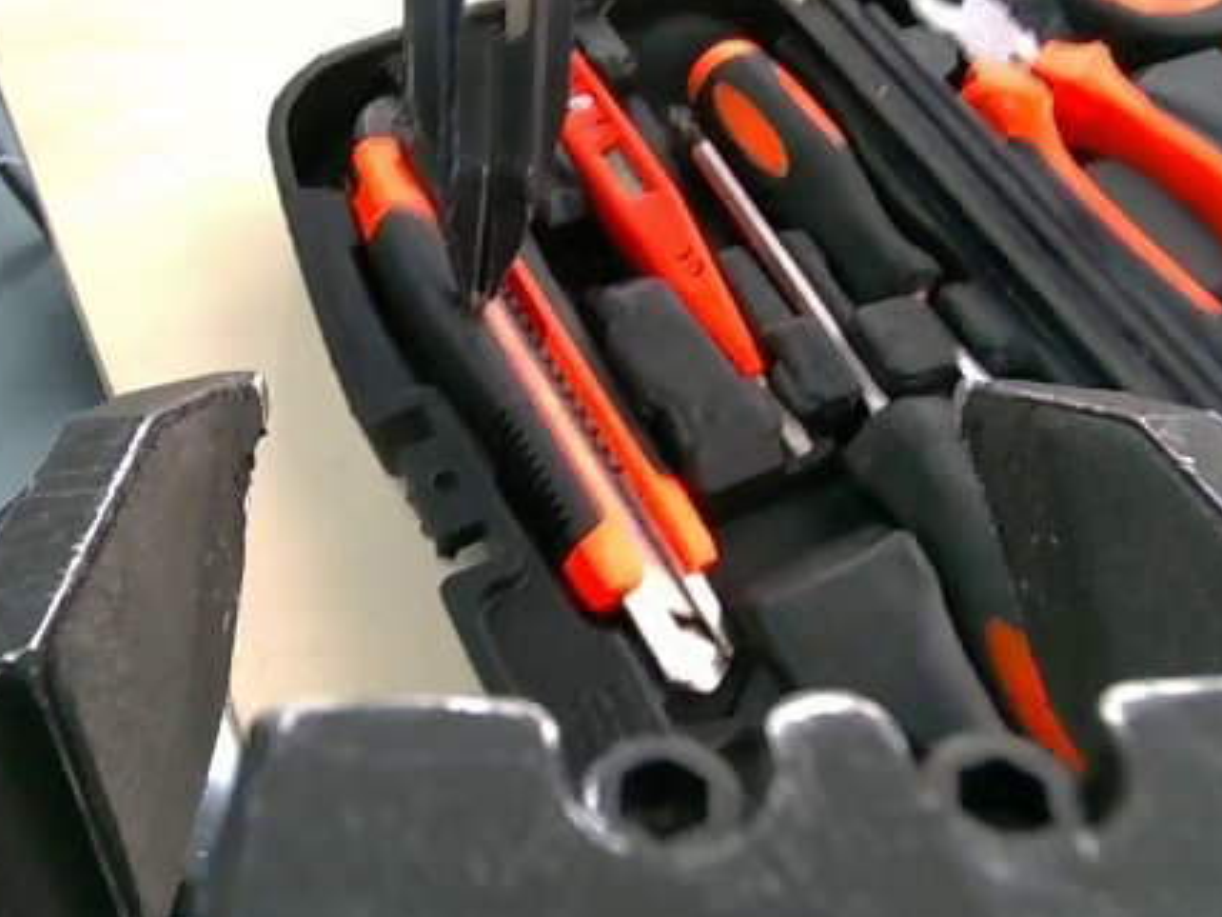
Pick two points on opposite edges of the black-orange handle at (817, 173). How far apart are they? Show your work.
True size ≈ 2.2 cm
Edge pixels: (771, 207), (850, 150)
Apparent size = √((850 − 771)² + (207 − 150)²) = 97 px
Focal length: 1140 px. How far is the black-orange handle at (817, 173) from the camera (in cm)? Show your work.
Depth = focal length × true size ÷ apparent size = 1140 × 2.2 ÷ 97 = 25.9 cm
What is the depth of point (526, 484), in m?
0.214
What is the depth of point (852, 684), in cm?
19.4
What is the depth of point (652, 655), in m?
0.199
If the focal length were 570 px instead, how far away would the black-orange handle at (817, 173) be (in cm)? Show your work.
Depth = focal length × true size ÷ apparent size = 570 × 2.2 ÷ 97 = 12.9 cm
